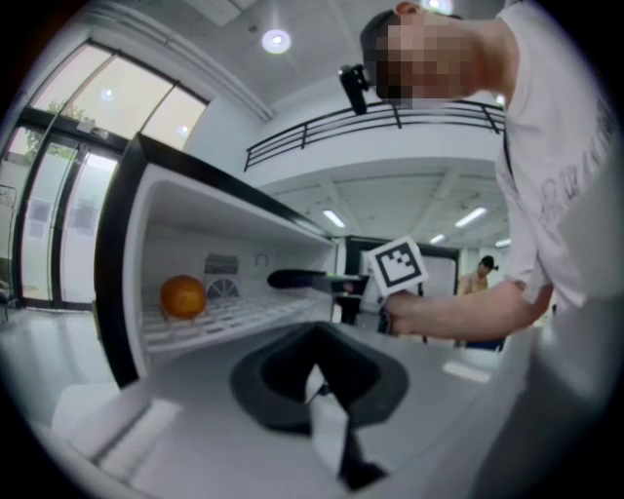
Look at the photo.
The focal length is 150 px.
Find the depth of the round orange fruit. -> 15.0 centimetres
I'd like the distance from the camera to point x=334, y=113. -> 202.5 centimetres
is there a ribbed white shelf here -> yes
